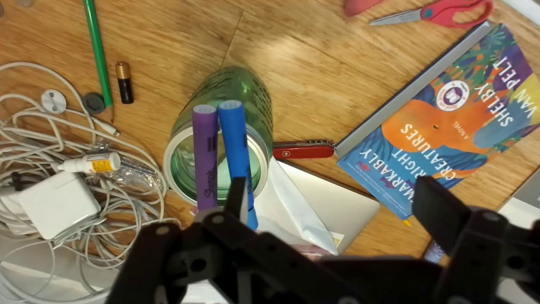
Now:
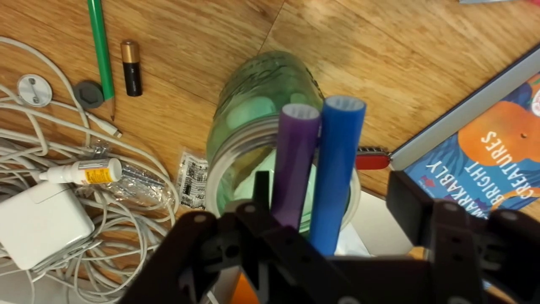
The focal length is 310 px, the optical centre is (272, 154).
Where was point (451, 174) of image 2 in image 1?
[381, 159]
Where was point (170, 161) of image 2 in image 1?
[158, 154]
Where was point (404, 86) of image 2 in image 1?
[339, 89]
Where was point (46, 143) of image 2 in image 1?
[62, 141]
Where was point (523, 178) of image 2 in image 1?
[444, 162]
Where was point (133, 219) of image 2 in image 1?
[131, 202]
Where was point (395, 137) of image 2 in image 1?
[338, 131]
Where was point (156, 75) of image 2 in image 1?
[144, 87]
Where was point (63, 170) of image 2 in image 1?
[75, 162]
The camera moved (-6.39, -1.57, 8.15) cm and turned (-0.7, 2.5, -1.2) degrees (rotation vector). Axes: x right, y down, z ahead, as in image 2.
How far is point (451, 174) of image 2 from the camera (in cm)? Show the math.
Same point in image 1: (381, 159)
Lens distortion: small
With the camera's turn undone = (381, 159) rotated by (0.7, -2.5, 1.2) degrees = (366, 157)
Shift in x = 366 - 451 = -85 px
Pixels from centre = 366 - 272 = 94 px
Depth = (focal length * move right - pixels from centre * move ahead) / shift = (310 * (-6.39) - 94 * 8.15) / (-85) = (-1980.9 - 766.1) / (-85) = -2747 / (-85) = 32.3 cm
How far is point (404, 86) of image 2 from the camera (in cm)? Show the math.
Same point in image 1: (339, 89)
Lens distortion: small
With the camera's turn undone = (339, 89) rotated by (0.7, -2.5, 1.2) degrees = (326, 87)
Shift in x = 326 - 404 = -78 px
Pixels from centre = 326 - 272 = 54 px
Depth = (focal length * move right - pixels from centre * move ahead) / shift = (310 * (-6.39) - 54 * 8.15) / (-78) = (-1980.9 - 440.1) / (-78) = -2421 / (-78) = 31.0 cm
